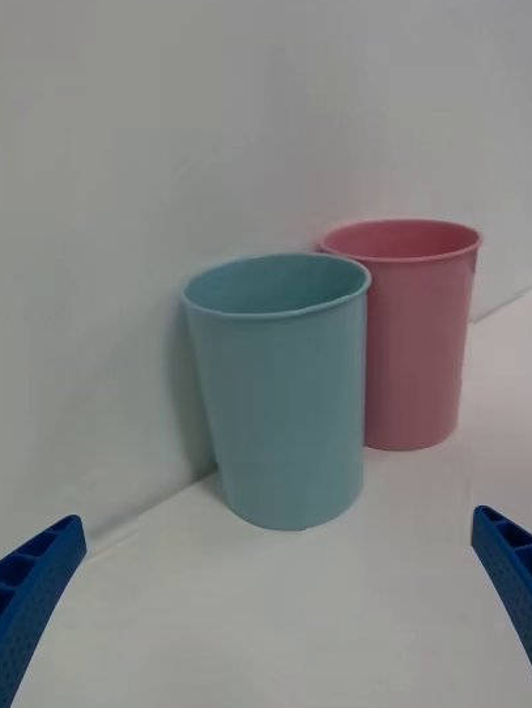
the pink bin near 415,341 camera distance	51 centimeters
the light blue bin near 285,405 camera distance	42 centimeters
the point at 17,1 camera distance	35 centimeters
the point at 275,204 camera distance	52 centimeters
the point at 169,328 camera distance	49 centimeters
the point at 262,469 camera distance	45 centimeters
